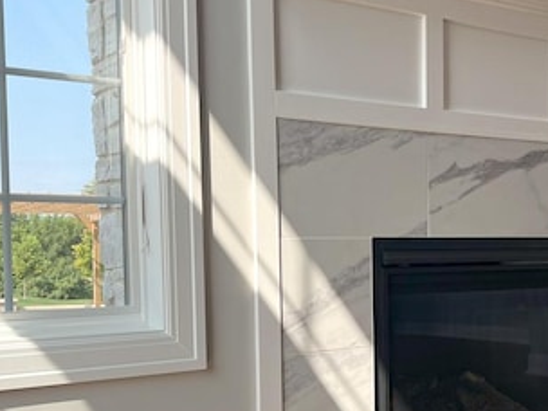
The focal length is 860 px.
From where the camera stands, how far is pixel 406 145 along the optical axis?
2.98 metres

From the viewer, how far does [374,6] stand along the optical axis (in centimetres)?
292

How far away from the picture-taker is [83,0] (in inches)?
104

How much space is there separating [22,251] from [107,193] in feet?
0.99

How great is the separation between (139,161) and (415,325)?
44.5 inches

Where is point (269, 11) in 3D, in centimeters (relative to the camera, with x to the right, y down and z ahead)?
(-1, -59, 272)

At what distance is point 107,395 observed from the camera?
2.44 metres

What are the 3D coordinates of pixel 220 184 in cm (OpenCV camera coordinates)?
(-16, -6, 264)

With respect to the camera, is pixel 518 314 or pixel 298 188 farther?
pixel 518 314

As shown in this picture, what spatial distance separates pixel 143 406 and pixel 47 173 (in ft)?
2.34

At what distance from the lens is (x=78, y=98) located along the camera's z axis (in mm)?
2604

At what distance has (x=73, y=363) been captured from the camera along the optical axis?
7.81 ft

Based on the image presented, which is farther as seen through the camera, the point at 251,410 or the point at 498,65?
the point at 498,65

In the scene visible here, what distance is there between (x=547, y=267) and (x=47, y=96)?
1.95 metres

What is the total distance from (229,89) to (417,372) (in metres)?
1.20

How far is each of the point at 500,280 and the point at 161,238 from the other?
1.38m

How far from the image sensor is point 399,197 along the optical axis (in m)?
2.95

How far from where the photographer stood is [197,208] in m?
2.59

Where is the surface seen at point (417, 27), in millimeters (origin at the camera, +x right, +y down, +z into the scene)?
(500, -614, 3028)

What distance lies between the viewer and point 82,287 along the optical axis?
2.58 metres

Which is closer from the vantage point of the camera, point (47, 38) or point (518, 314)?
point (47, 38)
